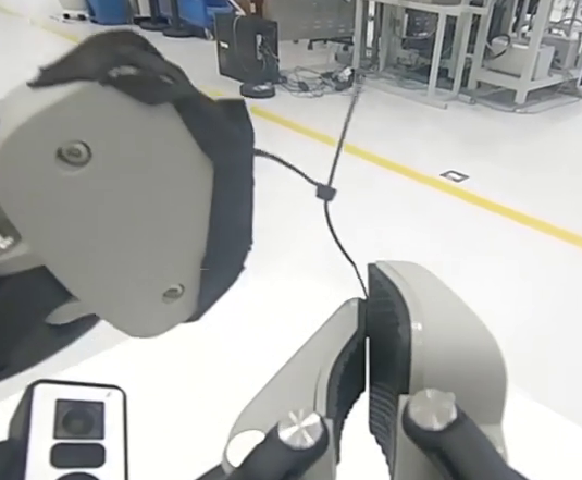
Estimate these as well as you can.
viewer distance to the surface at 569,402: 4 feet
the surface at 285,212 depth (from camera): 7 feet
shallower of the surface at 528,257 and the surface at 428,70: the surface at 528,257
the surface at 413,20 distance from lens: 14 feet
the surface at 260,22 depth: 12 feet
